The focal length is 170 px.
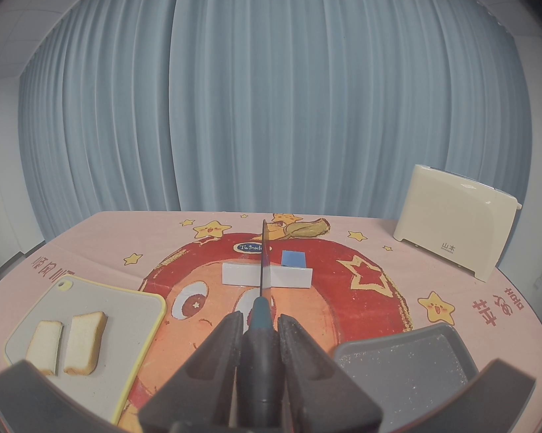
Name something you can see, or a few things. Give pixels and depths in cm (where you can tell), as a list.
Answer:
- white block [290, 277]: 20.7 cm
- dark grey tray [407, 371]

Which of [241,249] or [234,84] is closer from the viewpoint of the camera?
[241,249]

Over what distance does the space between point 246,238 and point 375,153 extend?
0.852 m

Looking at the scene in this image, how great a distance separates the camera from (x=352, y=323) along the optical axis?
15.7 cm

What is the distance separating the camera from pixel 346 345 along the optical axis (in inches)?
4.84

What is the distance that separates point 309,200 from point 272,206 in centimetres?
20.8

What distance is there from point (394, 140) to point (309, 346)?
106.7 centimetres

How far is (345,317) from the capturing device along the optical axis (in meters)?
0.165

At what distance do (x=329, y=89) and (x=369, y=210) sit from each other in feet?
2.268

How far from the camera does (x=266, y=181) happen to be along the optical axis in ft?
2.969

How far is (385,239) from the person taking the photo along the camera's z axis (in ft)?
1.049

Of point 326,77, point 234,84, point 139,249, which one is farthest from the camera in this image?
point 234,84

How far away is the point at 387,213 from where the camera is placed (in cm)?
92.9

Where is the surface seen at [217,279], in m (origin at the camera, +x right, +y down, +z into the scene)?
(-0.074, 0.086, 0.220)

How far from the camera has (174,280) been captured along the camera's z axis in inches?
8.27

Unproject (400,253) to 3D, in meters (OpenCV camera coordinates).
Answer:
(0.245, 0.066, 0.274)

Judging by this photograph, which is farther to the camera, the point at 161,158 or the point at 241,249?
the point at 161,158

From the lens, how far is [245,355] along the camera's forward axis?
64mm
